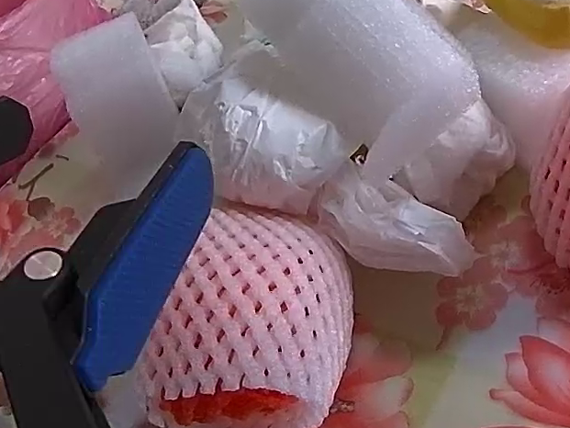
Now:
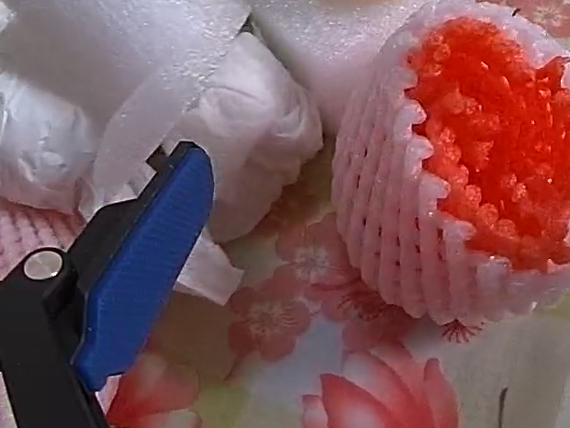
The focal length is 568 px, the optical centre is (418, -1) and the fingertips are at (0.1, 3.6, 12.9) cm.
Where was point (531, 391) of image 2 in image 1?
out of view
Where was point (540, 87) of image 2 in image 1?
out of view
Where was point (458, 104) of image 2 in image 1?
out of view
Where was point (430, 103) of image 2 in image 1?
out of view
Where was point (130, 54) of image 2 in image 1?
[397, 78]
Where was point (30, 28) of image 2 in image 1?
[298, 55]
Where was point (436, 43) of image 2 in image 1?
out of view
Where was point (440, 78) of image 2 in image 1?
out of view
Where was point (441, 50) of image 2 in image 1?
out of view
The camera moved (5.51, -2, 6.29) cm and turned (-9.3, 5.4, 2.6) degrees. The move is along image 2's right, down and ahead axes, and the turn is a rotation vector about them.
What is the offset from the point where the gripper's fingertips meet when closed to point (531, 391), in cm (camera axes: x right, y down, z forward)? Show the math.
Match in image 1: out of view, so can't triangulate
Estimated depth ≈ 13.5 cm
Right of the camera ≈ 3.3 cm
Down from the camera ≈ 11.5 cm
From the fingertips = (right, down, depth) − fingertips = (3.3, 11.5, 13.5) − (0.1, 3.6, 12.9) = (3.2, 7.9, 0.6) cm
Is that point where the fingertips would close? no
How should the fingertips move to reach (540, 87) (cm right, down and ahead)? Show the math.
Match in image 1: out of view, so can't triangulate
Estimated depth ≈ 14.6 cm
Right of the camera = (x − centre x) × depth / focal length = (540 − 418) × 14.6 / 568 = 3.1 cm
Down from the camera = (y − centre y) × depth / focal length = (87 − (-1)) × 14.6 / 568 = 2.3 cm
From the fingertips = (right, down, depth) − fingertips = (3.1, 2.3, 14.6) − (0.1, 3.6, 12.9) = (3.0, -1.3, 1.7) cm
Is that point where the fingertips would close? no
